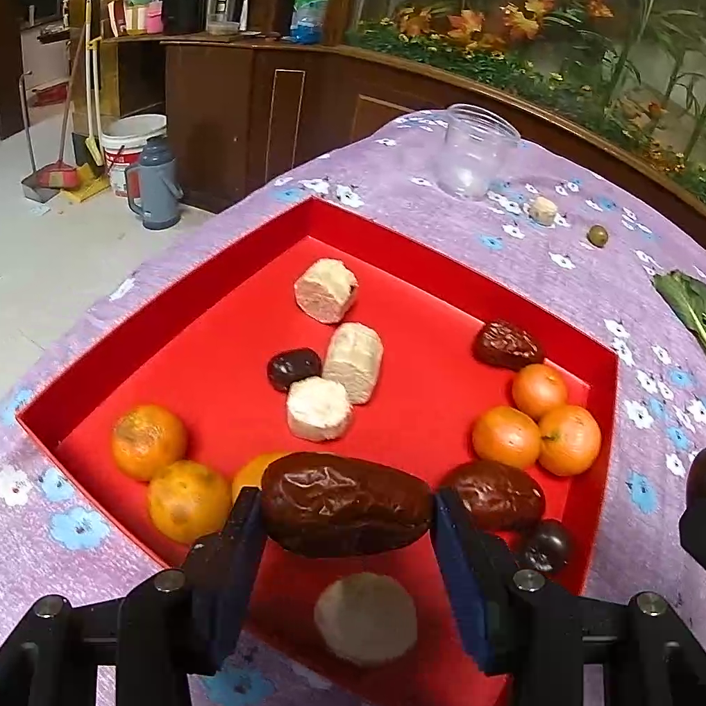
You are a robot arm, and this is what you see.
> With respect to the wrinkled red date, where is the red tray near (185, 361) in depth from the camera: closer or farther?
Farther
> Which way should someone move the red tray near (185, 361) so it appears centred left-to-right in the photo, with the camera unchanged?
Right
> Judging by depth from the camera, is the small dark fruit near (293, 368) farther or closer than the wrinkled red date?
Farther
